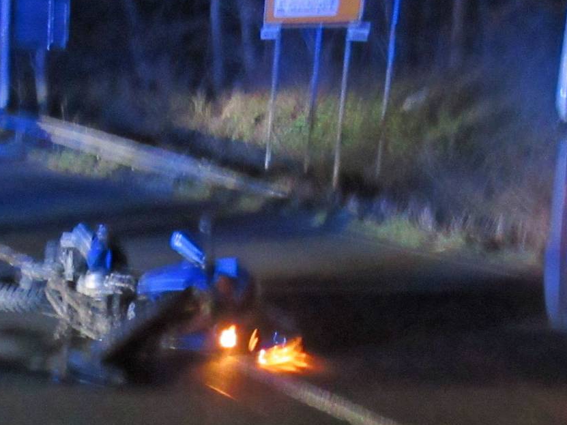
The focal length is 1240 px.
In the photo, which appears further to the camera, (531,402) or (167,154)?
(167,154)

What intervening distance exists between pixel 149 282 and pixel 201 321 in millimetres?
382

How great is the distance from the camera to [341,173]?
15854mm

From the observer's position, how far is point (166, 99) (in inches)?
948

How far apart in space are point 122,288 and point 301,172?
8670 mm

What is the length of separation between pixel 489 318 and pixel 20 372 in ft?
11.7

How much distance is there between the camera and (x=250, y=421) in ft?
19.9

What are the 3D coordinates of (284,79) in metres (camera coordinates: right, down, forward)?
(0.01, -2.51, 23.71)

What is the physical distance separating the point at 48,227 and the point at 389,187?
494 cm

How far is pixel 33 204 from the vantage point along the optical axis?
44.4ft

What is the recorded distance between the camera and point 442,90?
1876cm

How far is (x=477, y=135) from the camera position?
55.7 ft

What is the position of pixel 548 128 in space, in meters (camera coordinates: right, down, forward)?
(3.12, -0.99, 15.22)

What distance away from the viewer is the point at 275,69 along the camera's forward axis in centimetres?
1577

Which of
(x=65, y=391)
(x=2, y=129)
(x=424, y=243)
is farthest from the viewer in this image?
(x=2, y=129)

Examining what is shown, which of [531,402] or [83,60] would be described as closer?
[531,402]

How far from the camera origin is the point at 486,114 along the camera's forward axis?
17330 mm

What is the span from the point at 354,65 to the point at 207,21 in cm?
903

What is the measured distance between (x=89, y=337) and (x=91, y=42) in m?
27.3

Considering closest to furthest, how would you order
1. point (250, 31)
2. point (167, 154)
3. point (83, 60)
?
point (167, 154) → point (250, 31) → point (83, 60)

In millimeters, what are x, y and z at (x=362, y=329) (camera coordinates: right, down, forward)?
(516, 774, 8244)

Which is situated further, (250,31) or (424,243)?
(250,31)

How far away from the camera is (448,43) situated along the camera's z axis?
2371 centimetres
